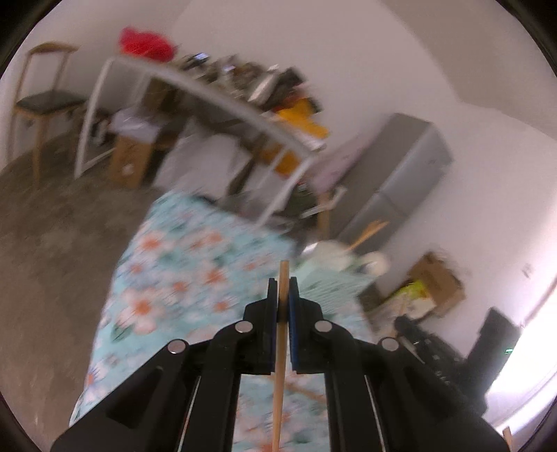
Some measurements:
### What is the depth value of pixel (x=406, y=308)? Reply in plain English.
The distance from the camera to pixel (x=406, y=308) is 128.5 cm.

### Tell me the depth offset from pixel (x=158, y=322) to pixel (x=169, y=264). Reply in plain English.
The camera's distance to pixel (x=169, y=264) is greater than its distance to pixel (x=158, y=322) by 7.9 cm.

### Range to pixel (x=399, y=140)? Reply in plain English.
The depth of pixel (x=399, y=140) is 168.6 cm.

